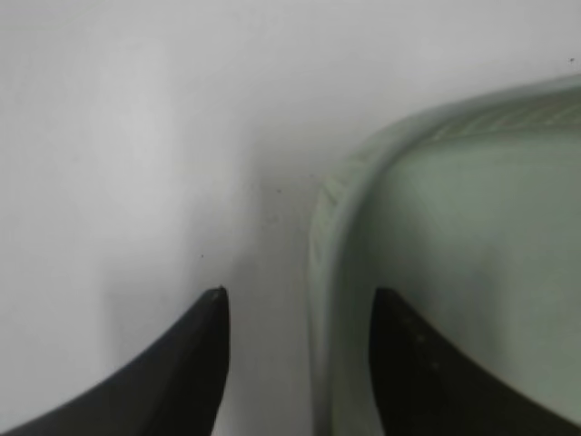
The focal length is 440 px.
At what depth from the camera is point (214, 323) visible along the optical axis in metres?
0.100

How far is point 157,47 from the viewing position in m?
0.153

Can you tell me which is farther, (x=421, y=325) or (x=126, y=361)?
(x=126, y=361)

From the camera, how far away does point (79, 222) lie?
6.26 inches

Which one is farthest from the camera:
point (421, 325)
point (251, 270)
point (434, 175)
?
point (251, 270)

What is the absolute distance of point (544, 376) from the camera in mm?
156

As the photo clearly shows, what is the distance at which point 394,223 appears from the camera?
146 mm

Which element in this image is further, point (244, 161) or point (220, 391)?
point (244, 161)

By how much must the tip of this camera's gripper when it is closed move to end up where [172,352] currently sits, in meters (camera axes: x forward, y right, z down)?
(-0.035, -0.025, -0.004)

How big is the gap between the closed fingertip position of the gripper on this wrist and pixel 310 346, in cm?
5.4

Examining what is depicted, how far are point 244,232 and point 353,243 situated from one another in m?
0.042

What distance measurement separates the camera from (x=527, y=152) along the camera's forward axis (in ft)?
0.480

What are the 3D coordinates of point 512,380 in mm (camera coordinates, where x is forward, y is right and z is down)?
(154, 75, 60)

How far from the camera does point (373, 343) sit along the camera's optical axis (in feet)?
0.377

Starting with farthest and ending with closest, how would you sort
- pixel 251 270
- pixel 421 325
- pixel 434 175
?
1. pixel 251 270
2. pixel 434 175
3. pixel 421 325

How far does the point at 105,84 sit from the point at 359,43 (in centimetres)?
8.9

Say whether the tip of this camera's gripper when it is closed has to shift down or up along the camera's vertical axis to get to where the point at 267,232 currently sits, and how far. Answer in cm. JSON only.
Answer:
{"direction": "up", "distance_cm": 2.3}

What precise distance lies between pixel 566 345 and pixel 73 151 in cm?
18.3

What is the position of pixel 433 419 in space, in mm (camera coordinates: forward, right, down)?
(73, 23, 35)

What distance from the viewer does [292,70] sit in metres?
0.158

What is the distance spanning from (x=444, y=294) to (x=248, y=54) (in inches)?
4.15

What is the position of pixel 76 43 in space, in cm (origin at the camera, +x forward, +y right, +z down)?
(15.0, -7.2, -5.4)

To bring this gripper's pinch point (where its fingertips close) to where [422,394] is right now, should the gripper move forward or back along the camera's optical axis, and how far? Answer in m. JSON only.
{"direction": "back", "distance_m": 0.040}

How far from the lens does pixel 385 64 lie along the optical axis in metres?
0.161

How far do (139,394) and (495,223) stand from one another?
12.1 cm

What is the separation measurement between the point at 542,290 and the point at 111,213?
15.1cm
